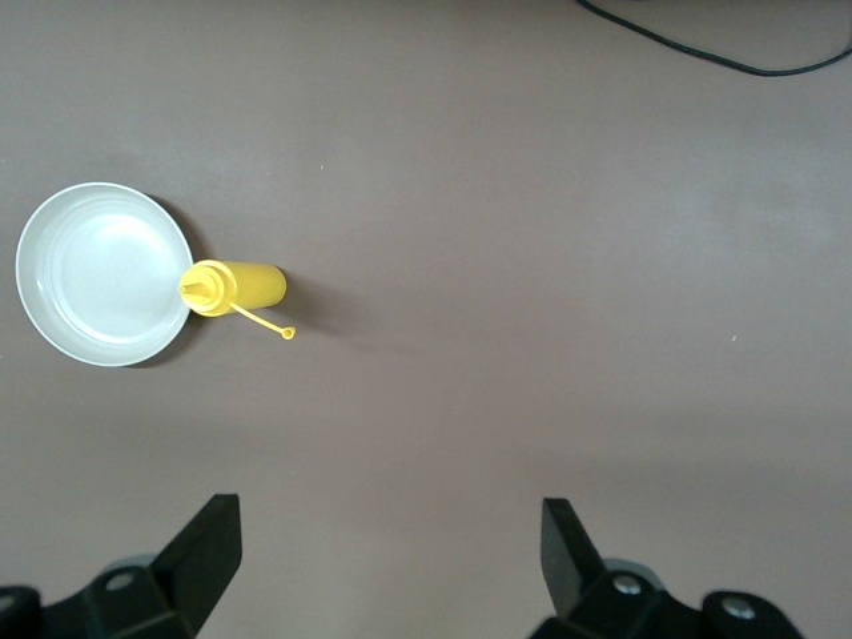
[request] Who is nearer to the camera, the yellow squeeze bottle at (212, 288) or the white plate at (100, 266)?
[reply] The nearer one is the yellow squeeze bottle.
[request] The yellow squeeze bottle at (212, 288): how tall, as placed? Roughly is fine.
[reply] Its top is 153 millimetres up.
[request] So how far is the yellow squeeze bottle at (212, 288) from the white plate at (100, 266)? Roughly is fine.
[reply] Around 239 millimetres, point to point.
